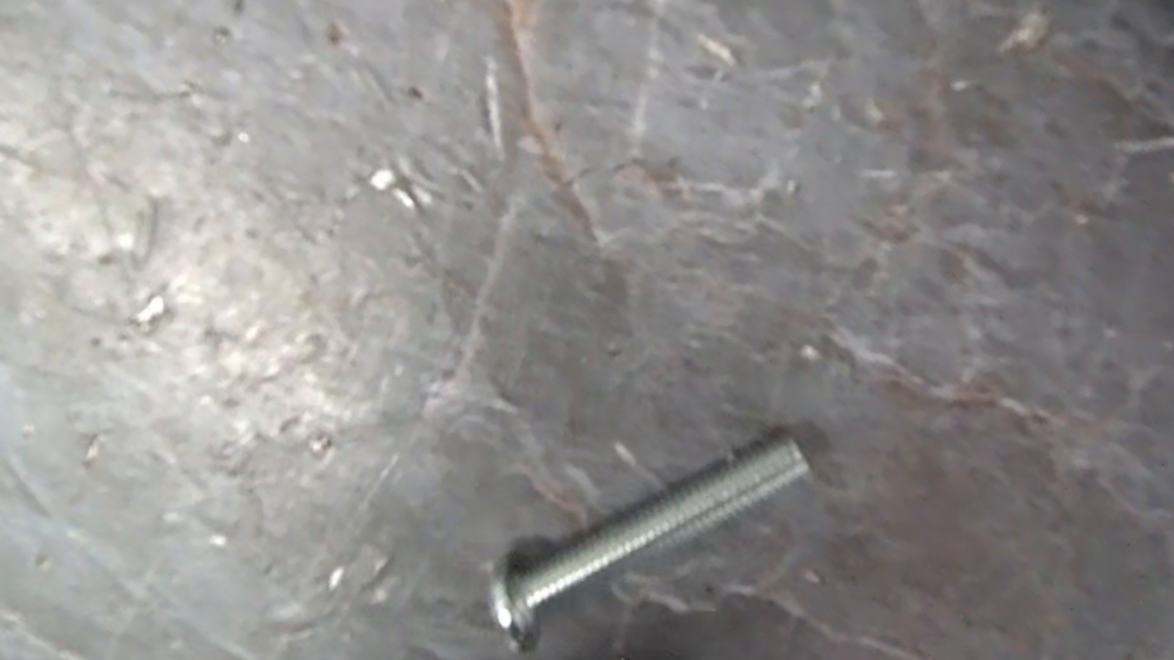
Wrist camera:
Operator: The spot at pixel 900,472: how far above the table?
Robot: 0 millimeters.
